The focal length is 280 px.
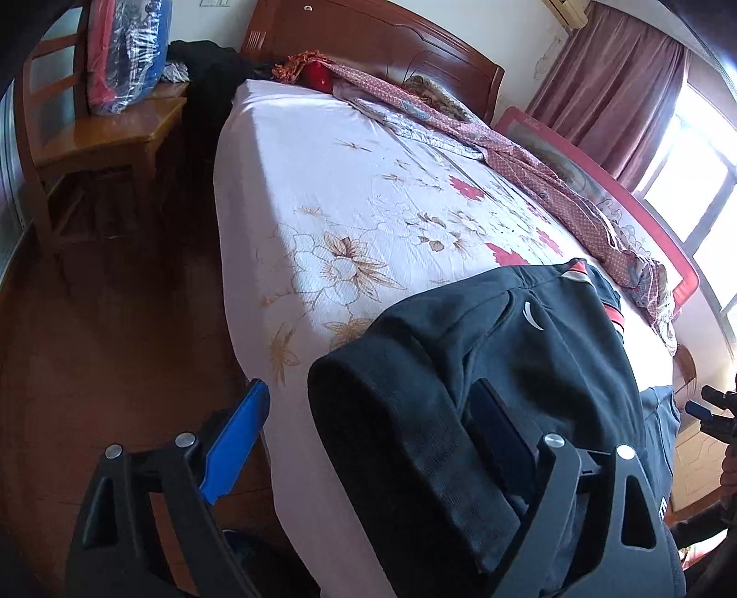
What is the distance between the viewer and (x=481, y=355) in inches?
6.75

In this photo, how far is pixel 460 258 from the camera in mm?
283

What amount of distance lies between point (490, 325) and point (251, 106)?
1.951ft

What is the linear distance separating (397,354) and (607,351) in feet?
0.95

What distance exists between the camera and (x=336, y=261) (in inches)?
8.00

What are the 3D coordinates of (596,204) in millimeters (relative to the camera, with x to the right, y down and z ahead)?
(1362, -619, 1181)

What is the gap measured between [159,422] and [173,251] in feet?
1.76

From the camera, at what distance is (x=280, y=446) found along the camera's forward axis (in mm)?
147

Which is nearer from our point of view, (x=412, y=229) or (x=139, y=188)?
(x=412, y=229)

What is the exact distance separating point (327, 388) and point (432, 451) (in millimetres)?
50

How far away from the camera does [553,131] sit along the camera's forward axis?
1282mm

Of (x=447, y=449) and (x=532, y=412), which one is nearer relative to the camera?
(x=447, y=449)

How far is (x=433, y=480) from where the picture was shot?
0.281 ft

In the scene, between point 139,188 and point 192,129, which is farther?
point 192,129

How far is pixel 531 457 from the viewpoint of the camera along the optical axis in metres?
0.06

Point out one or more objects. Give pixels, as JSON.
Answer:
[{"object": "bright window", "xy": [692, 184]}]

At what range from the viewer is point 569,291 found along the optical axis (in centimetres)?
29.9

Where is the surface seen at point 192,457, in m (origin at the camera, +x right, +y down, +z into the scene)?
(-0.049, 0.042, 0.060)
